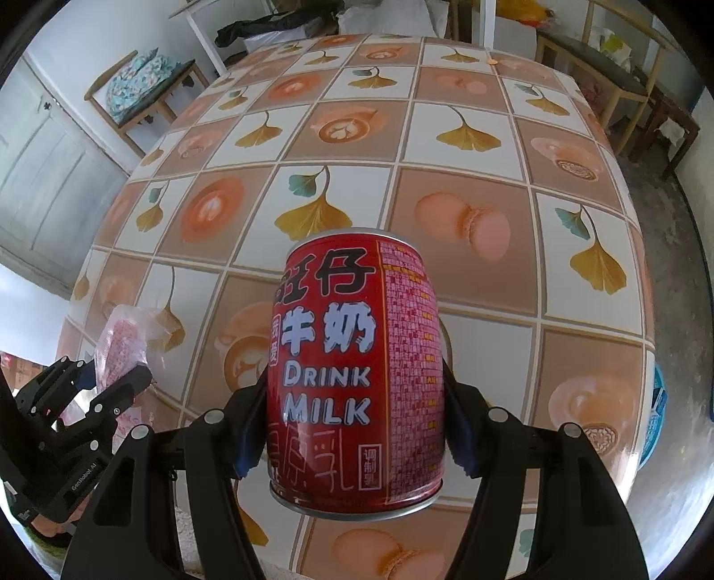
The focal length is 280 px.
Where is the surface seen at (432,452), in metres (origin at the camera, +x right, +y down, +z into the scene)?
(0.024, 0.047, 0.071)

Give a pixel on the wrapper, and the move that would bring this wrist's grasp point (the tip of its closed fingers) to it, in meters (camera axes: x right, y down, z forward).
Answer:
(123, 344), offset (-0.150, -0.005, 0.000)

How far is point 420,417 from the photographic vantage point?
72 millimetres

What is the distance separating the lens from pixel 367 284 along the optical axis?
0.082m

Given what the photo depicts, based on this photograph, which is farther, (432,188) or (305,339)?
(432,188)

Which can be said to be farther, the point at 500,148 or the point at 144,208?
the point at 144,208

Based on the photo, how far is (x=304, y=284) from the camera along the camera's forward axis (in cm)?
8.6

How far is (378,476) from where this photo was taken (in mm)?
61

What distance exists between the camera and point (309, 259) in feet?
0.297

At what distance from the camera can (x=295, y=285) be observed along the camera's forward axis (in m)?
0.088

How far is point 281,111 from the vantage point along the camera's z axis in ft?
0.778

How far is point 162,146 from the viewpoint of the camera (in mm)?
276

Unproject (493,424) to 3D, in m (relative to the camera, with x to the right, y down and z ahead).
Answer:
(0.040, 0.037, 0.066)

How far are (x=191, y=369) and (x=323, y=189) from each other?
5.90 inches

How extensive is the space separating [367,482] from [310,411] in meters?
0.025

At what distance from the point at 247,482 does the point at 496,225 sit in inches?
8.15

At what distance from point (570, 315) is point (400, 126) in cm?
18.7

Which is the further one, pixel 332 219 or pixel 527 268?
pixel 332 219

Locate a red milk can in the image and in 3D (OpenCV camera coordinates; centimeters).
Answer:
(357, 370), at (0.1, 2.0, 7.1)
